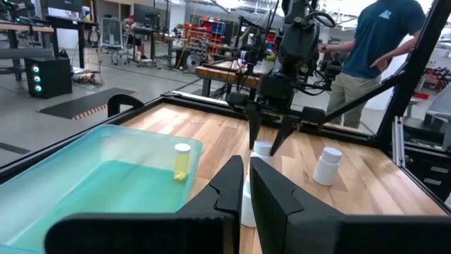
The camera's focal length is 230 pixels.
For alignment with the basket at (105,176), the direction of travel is left.
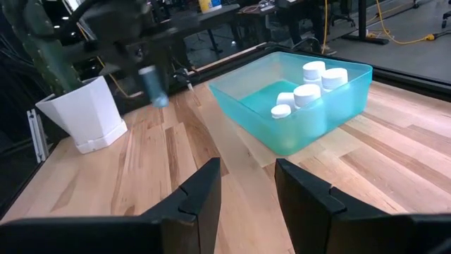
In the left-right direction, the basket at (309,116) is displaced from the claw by 10 cm right.
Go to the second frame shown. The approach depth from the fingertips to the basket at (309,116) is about 20 cm.
